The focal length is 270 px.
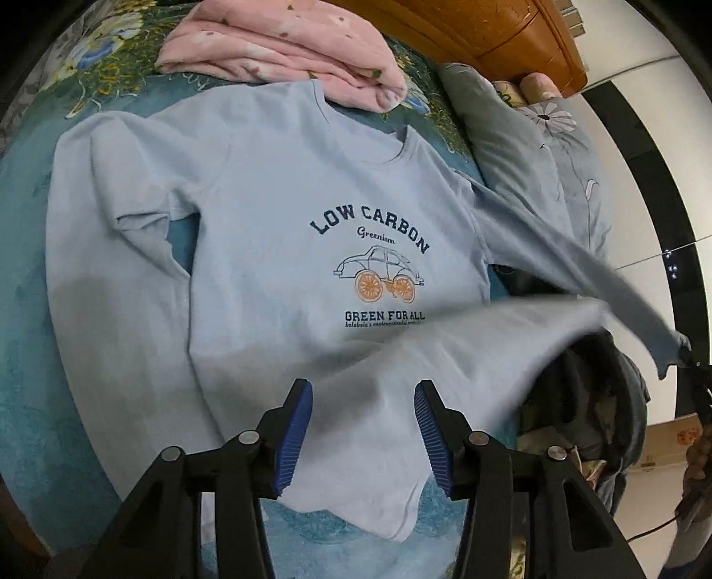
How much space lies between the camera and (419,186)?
0.293 meters

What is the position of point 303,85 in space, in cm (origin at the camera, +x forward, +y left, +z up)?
(20.4, 5.6, 23.0)

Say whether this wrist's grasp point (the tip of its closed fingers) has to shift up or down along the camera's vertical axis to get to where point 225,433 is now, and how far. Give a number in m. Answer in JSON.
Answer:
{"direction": "down", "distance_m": 0.033}

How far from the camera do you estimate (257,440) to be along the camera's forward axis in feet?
0.248

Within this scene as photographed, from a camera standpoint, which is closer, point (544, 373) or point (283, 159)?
point (283, 159)

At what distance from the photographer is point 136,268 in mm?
122

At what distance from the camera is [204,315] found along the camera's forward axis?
0.143 meters

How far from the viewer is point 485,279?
329 mm

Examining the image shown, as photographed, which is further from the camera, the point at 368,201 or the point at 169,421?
the point at 368,201

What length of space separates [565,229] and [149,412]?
739 mm

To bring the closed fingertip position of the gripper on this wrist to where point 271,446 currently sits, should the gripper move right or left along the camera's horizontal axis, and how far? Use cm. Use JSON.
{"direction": "left", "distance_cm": 2.7}

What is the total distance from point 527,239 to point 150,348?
1.343 feet

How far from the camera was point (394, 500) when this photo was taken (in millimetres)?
176

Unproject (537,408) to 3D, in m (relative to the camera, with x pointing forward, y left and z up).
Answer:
(0.325, -0.262, -0.139)

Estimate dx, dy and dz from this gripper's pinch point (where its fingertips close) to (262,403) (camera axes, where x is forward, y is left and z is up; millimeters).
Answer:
(18, 56, -18)

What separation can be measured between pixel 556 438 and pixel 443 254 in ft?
0.997

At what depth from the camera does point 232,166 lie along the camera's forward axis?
0.169 metres

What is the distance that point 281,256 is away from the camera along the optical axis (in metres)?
0.181

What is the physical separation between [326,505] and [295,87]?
35.0cm

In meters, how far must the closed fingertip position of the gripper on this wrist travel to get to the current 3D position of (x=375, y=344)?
0.076

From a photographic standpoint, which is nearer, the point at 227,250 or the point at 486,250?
the point at 227,250

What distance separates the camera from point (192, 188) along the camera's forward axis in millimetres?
147

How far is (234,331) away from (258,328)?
1.5 centimetres

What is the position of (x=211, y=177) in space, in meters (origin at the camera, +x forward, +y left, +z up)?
(0.158, 0.105, 0.097)

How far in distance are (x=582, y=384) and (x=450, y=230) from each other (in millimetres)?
270

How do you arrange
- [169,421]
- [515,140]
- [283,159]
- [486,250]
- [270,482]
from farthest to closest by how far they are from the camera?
[515,140] → [486,250] → [283,159] → [169,421] → [270,482]

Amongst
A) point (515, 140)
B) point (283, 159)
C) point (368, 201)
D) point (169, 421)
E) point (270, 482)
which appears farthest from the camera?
point (515, 140)
